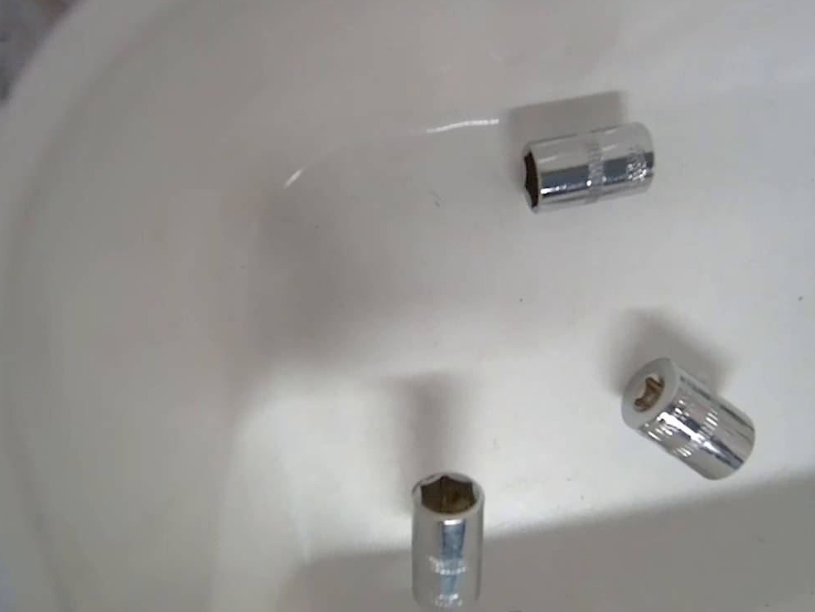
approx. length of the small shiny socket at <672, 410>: 3cm.
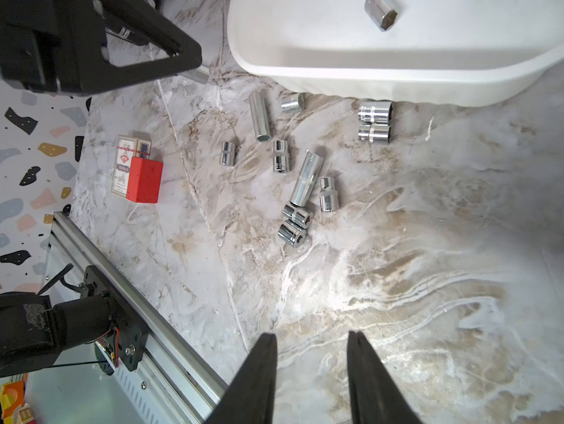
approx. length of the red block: 6cm.
